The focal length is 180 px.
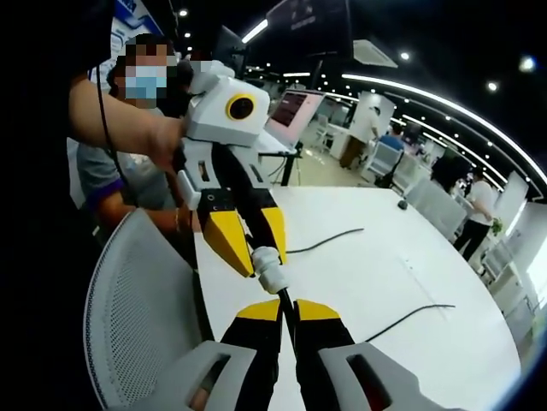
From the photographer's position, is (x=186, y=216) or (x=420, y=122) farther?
(x=420, y=122)

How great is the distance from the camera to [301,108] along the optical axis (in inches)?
23.35

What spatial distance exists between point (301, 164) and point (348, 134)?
1.293 meters

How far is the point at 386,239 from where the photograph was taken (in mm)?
584

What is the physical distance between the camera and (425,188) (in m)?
0.978

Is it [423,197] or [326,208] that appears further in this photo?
[423,197]

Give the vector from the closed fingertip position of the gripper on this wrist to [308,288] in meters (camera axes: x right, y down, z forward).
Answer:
(0.056, 0.102, 0.239)

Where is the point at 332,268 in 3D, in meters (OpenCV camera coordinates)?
(0.129, 0.139, 0.426)

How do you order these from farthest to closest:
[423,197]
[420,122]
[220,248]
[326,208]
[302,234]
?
[420,122]
[423,197]
[326,208]
[302,234]
[220,248]

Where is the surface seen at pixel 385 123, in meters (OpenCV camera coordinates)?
(3.116, -2.682, 4.311)

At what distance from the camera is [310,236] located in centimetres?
50.5

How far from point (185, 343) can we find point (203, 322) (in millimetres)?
63

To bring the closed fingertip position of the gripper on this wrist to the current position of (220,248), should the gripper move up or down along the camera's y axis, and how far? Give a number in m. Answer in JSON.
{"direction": "up", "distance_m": 0.037}

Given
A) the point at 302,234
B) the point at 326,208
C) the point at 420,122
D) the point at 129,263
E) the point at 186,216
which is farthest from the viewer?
the point at 420,122

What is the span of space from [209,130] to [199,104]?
1.10 inches

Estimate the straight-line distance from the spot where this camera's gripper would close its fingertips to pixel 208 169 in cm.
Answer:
11.6

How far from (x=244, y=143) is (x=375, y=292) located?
1.446ft

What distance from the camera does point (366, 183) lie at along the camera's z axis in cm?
315.4

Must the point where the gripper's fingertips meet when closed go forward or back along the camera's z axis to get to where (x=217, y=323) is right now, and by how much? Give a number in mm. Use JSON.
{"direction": "forward", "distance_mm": 131}

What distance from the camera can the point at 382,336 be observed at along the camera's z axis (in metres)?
0.282

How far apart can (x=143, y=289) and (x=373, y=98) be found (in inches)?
234.02

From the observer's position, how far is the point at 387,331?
0.291 metres

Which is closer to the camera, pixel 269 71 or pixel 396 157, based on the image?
pixel 396 157

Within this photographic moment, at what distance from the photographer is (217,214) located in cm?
11.7

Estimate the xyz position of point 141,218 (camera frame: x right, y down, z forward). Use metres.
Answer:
(-0.231, 0.010, 0.233)

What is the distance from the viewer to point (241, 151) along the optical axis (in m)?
0.177

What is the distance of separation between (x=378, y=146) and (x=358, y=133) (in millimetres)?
865
